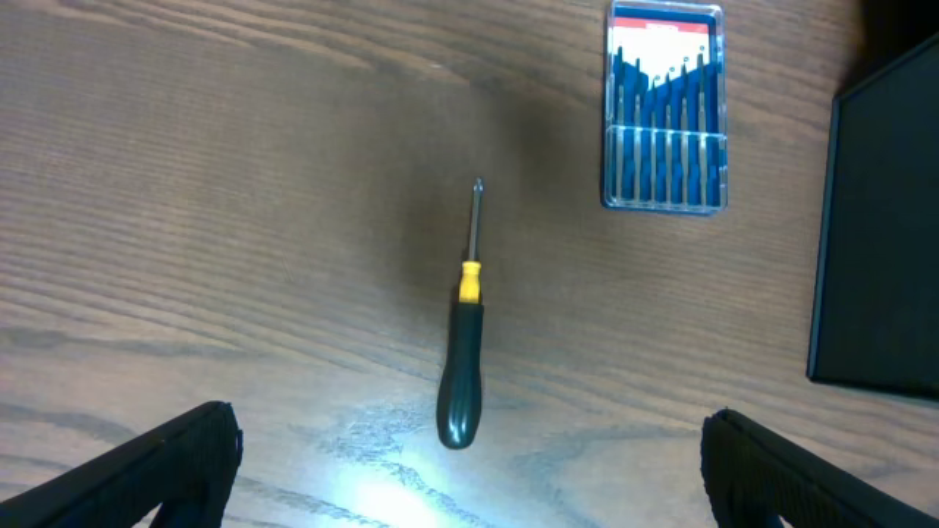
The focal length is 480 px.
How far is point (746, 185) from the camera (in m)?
0.29
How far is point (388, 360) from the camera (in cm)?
26.8
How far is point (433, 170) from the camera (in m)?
0.29
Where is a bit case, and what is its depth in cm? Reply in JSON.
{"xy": [666, 97], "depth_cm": 29.1}
